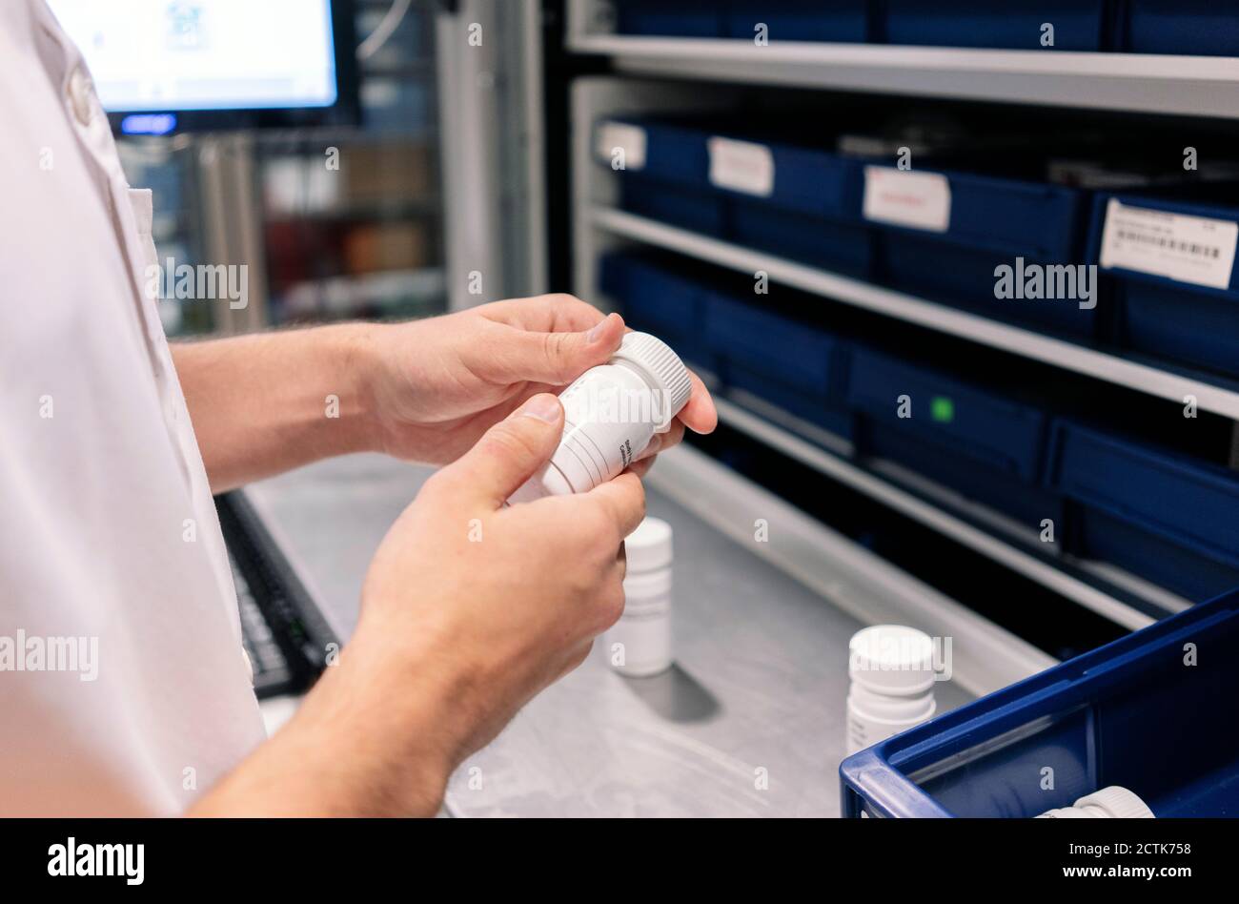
The surface at column 980, row 71 lies at roughly 5 ft from the camera.
The distance of the metal shelving unit near column 899, row 306 from the black keyboard near column 273, row 606 is about 2 ft.
Measured in 3D, the distance from the surface at column 537, row 584 to the blue plastic storage bin near column 991, row 246 is 2 ft.
Between the blue plastic storage bin near column 991, row 246 and the surface at column 537, row 584, the one lying at greater depth is the blue plastic storage bin near column 991, row 246.
The direct distance between the surface at column 531, row 43 and the surface at column 980, row 71 works out to 2 ft.
For the surface at column 974, row 409 versus the surface at column 531, row 43, closer to the camera is the surface at column 974, row 409.
